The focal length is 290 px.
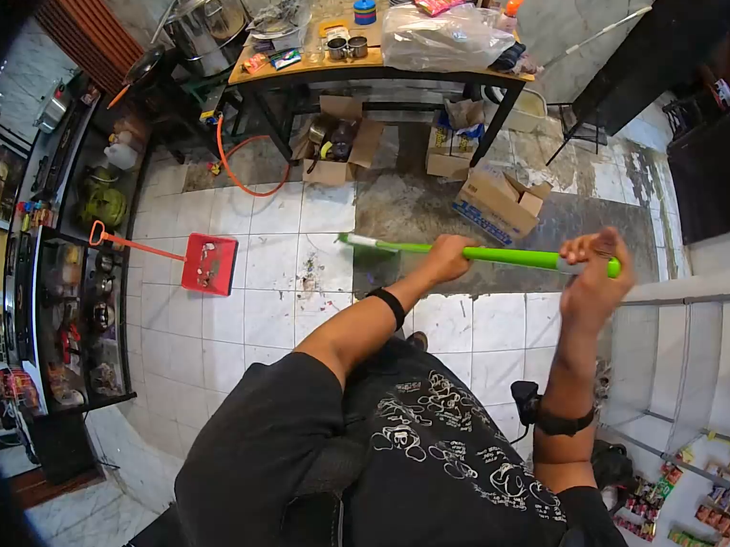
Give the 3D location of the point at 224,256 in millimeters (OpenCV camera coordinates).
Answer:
(-796, -92, 1517)

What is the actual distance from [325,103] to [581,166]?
5.316 ft

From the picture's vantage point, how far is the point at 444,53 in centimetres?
63.5

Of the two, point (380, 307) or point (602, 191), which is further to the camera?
point (602, 191)

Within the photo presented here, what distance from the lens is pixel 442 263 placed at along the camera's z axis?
50.7cm

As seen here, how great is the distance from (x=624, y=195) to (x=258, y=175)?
2.406 m

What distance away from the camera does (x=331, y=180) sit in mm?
1490

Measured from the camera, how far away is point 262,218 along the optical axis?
153.1cm

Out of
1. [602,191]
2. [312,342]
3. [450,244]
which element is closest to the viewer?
[312,342]

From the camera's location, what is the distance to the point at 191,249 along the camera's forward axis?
4.844 ft

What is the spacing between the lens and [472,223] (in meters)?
1.419

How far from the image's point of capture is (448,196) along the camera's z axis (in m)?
1.459

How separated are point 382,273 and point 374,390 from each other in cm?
103.7

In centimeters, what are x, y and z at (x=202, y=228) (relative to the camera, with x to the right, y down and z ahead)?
(-98.6, -25.9, 155.3)

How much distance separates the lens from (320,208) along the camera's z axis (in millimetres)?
1506

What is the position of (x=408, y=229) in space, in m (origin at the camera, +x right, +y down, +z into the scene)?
(0.213, -0.218, 1.441)

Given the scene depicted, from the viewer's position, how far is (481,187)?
1.150 metres

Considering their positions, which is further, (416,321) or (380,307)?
(416,321)

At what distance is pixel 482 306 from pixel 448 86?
149.0cm

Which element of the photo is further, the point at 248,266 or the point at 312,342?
the point at 248,266

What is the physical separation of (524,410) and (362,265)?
3.845ft

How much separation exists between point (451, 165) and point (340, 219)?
0.623 meters

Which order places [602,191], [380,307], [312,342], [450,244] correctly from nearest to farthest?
[312,342] < [380,307] < [450,244] < [602,191]
